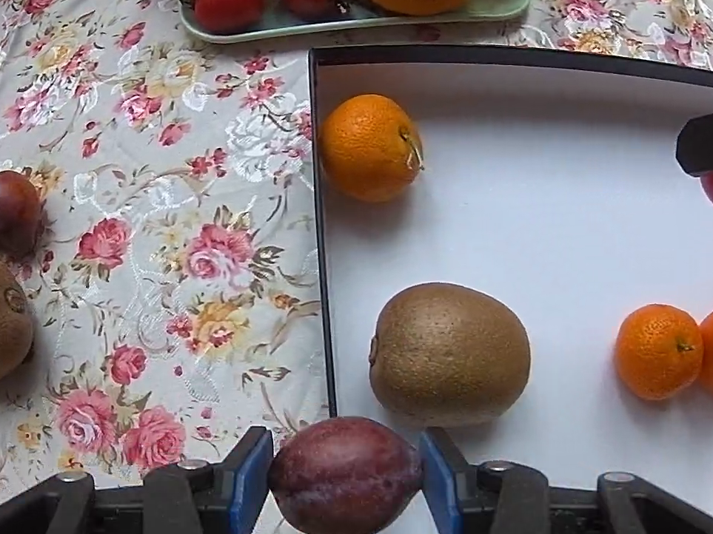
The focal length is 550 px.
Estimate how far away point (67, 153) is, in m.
0.234
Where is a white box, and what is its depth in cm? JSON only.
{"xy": [605, 214], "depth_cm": 23.5}
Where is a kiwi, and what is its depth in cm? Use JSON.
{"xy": [449, 355], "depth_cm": 17.8}
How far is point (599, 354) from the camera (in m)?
0.224
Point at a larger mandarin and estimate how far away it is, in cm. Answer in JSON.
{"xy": [372, 148], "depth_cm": 19.7}
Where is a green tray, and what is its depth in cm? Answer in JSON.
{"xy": [501, 4], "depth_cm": 25.7}
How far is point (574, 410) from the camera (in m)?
0.219
